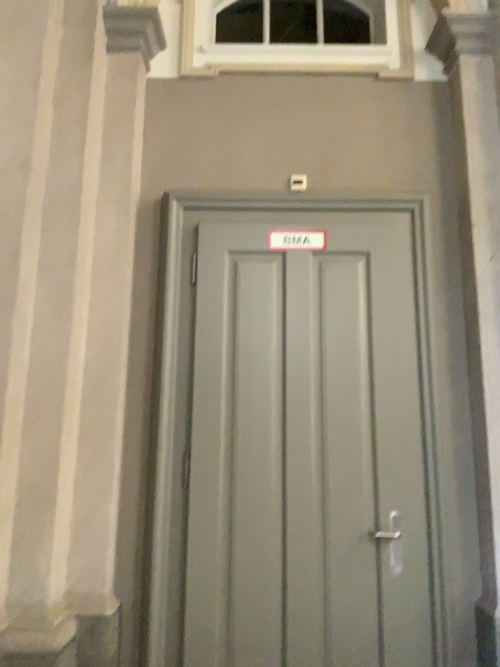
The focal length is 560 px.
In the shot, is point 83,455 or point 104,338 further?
point 104,338

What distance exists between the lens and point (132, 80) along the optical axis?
3025 millimetres

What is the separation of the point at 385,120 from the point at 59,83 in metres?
1.74

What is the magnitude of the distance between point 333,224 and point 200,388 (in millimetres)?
1085

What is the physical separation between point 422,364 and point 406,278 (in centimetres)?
45

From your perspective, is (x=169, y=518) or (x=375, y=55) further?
(x=375, y=55)

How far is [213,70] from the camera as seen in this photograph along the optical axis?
126 inches

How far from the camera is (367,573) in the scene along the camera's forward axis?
255cm

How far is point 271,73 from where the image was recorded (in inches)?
126

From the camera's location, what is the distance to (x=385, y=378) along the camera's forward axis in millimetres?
2742

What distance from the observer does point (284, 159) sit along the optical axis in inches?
122

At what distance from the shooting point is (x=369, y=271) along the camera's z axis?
2859 millimetres

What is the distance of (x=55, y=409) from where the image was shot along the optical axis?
97.4 inches

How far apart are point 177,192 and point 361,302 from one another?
1.15m

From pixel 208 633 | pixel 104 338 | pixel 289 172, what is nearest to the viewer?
pixel 208 633

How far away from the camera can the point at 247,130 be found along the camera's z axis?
3.13 metres

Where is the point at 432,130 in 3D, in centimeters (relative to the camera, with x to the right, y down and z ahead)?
(102, -113, 314)

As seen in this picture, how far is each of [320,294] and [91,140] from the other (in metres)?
1.38

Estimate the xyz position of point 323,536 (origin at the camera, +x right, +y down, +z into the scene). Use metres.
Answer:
(0.33, 0.94, 2.57)

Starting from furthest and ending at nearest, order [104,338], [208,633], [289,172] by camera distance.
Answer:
[289,172]
[104,338]
[208,633]

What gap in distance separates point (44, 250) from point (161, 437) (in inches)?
40.7

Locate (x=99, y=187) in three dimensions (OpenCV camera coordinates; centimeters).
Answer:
(-77, -73, 282)

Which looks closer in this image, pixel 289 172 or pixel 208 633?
pixel 208 633
